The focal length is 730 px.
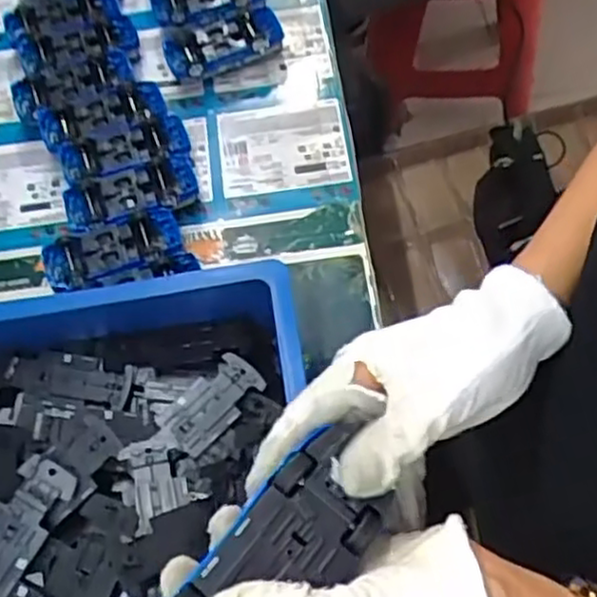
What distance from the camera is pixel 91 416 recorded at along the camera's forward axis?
56.1cm

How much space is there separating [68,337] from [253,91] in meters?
0.351

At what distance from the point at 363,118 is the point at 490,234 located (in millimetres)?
400

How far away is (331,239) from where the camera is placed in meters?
0.718

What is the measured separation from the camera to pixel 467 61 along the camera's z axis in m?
1.870

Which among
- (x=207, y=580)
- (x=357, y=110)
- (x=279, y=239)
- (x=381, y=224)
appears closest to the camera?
(x=207, y=580)

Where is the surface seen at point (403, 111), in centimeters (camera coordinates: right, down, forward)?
(22.8, -40.6, 157.6)

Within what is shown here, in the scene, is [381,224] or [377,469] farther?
[381,224]

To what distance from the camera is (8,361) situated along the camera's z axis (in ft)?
2.066

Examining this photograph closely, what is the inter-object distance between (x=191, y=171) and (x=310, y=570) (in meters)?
0.520

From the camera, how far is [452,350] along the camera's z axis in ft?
1.115

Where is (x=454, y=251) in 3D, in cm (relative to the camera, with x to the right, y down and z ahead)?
(25.4, -7.7, 118.4)

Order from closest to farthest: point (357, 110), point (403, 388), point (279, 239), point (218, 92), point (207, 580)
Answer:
point (207, 580), point (403, 388), point (279, 239), point (218, 92), point (357, 110)

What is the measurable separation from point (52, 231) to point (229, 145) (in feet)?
0.671

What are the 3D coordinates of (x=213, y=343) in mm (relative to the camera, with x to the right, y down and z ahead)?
(-71, 38, 606)

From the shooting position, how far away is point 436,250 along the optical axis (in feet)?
3.871

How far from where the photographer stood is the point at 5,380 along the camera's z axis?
60.3cm

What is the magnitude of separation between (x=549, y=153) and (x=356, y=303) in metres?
0.553

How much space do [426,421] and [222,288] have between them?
29.7 centimetres

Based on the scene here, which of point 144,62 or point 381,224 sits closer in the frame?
point 144,62

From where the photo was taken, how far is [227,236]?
0.723 metres

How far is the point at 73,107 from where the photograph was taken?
2.537ft
